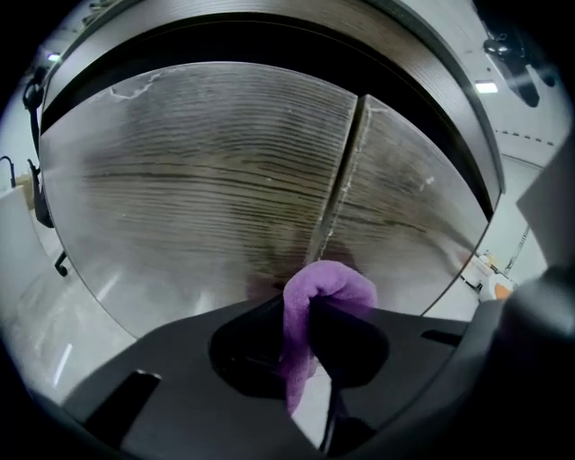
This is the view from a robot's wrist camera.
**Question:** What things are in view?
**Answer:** In view are a purple cloth, a dark gripper, wood-grain panels with a gap between them, a pale floor and ceiling lights.

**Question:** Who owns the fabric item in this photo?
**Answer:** Can't tell from the photo.

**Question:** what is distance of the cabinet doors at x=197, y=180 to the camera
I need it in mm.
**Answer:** 59 mm.

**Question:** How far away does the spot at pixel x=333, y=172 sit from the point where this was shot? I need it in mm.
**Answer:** 67 mm.

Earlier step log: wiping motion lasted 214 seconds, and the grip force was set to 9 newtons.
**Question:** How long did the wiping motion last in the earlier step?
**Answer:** The wiping motion lasted 214 seconds.

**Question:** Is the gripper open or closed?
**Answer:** The gripper is closed on something it is holding.

